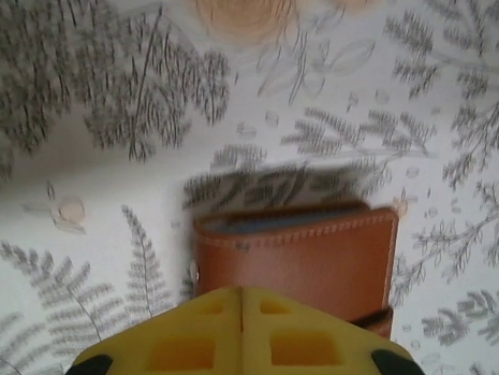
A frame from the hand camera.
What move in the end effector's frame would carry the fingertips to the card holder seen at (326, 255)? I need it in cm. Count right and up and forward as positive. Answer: (2.9, -2.0, 4.2)
